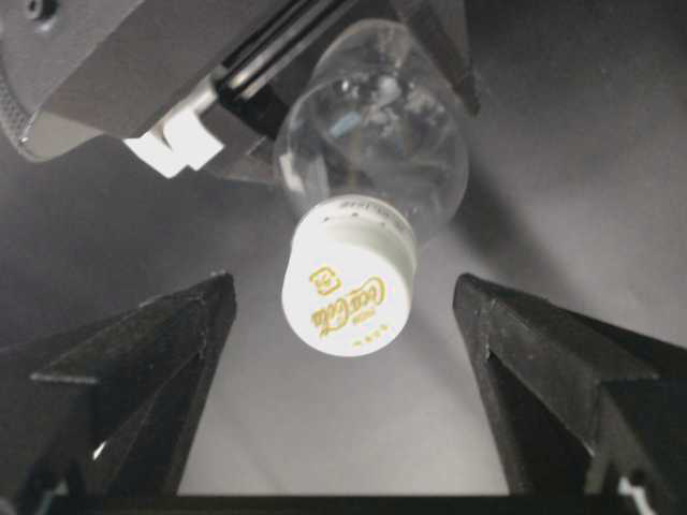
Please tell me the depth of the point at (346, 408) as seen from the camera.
around 17.5 in
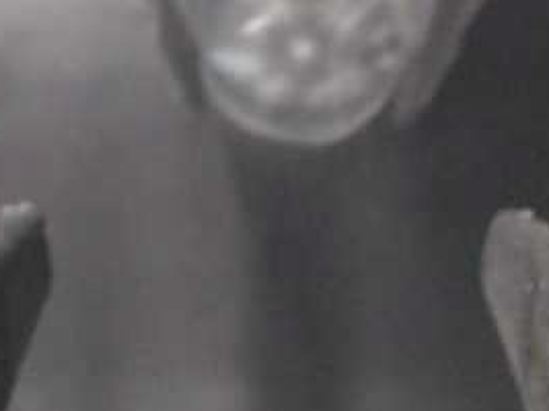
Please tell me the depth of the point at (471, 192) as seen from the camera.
around 17.5 in
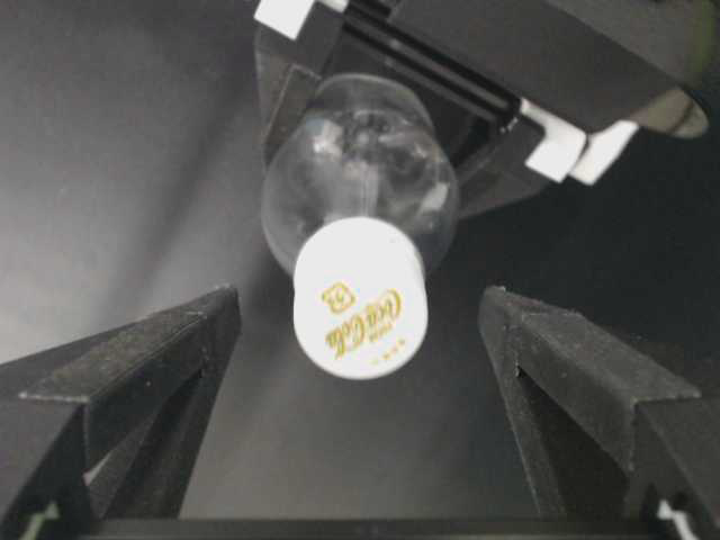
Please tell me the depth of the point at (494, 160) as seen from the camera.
around 10.9 in
